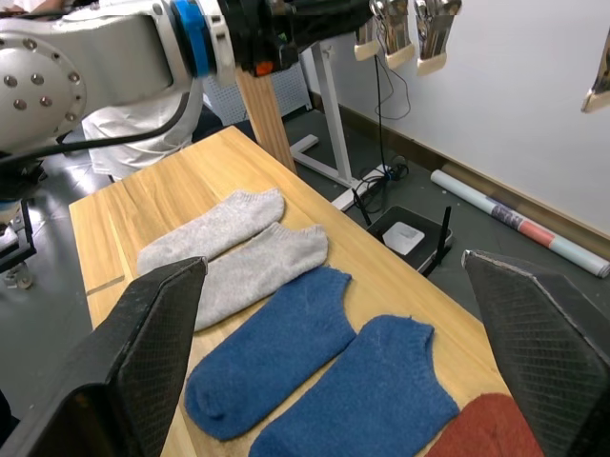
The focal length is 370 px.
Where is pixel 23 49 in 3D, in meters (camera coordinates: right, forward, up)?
(-0.136, 0.176, 0.086)

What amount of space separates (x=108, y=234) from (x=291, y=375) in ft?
1.127

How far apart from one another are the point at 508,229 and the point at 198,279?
132.7cm

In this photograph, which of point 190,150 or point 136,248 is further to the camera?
point 190,150

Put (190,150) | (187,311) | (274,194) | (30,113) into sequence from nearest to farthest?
1. (187,311)
2. (30,113)
3. (274,194)
4. (190,150)

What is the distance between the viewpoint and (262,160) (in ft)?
1.847

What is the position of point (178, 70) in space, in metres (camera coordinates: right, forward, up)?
(-0.079, 0.229, 0.098)

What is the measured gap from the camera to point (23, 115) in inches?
7.60

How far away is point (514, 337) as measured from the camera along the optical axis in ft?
0.263

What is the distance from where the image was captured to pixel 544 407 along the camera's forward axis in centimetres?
7.1

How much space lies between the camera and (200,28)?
0.223 metres

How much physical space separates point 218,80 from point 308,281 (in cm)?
21.0

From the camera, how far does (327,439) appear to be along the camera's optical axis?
27.3cm

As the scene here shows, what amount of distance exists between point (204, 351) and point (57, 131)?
0.736 ft

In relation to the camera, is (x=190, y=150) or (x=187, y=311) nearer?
(x=187, y=311)

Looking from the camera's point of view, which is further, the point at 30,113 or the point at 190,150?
the point at 190,150

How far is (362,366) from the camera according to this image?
0.306m

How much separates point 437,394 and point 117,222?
462 millimetres

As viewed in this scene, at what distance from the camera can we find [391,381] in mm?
295

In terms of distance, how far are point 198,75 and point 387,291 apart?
0.245 m

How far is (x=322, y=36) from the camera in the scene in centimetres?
25.5

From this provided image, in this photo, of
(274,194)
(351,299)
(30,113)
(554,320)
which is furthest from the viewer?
(274,194)

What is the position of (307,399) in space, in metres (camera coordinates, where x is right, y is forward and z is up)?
(0.002, 0.294, -0.137)
